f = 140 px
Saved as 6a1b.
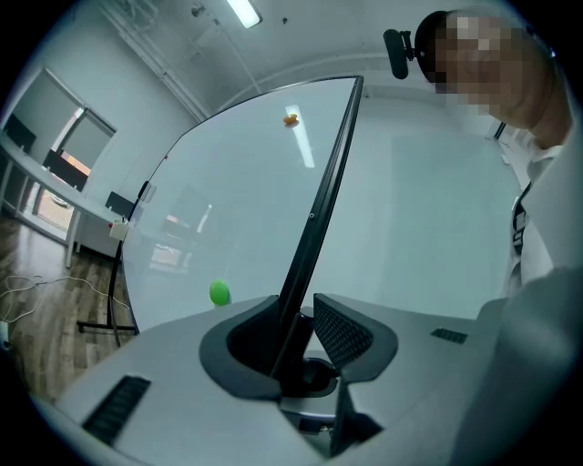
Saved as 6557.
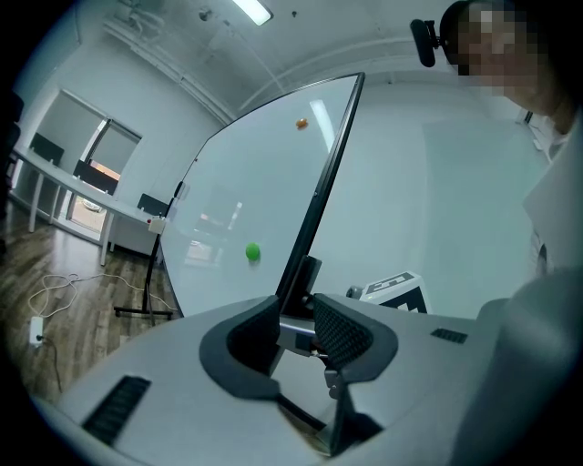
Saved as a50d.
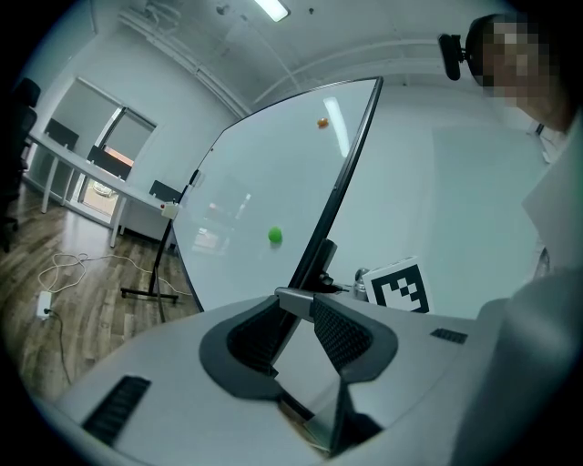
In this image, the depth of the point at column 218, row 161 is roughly 67 centimeters.
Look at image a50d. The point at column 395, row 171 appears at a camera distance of 70 centimeters.
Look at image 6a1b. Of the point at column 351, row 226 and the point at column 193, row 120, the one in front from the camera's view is the point at column 351, row 226.
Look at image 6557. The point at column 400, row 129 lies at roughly 70 centimeters from the camera.
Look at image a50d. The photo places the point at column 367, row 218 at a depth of 72 centimeters.
